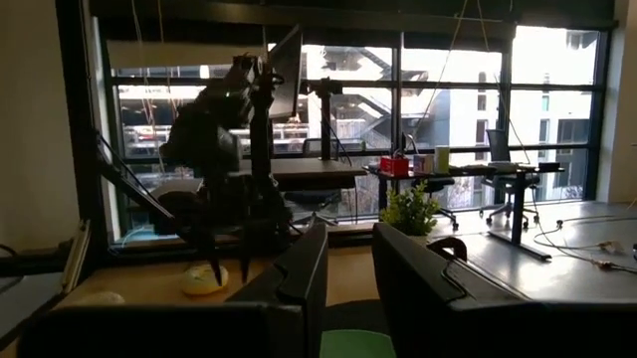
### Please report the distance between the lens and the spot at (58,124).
About 262 cm.

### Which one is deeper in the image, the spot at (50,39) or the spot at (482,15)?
The spot at (482,15) is the farther one.

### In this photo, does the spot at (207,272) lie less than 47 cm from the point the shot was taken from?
no

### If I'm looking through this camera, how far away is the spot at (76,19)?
Estimated at 61 cm.

